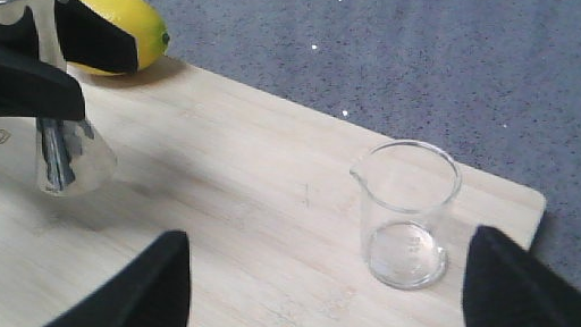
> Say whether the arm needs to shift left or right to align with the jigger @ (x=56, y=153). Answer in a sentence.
Compared with the jaws, the jigger @ (x=56, y=153) is off to the left.
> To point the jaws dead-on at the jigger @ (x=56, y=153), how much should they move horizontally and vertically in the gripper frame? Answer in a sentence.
To line the gripper up with the jigger @ (x=56, y=153) in its own frame, it should move 5.5 in left and 1.8 in down.
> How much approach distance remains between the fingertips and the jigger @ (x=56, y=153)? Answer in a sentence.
The axial distance from the jaws to the jigger @ (x=56, y=153) is 6.4 in.
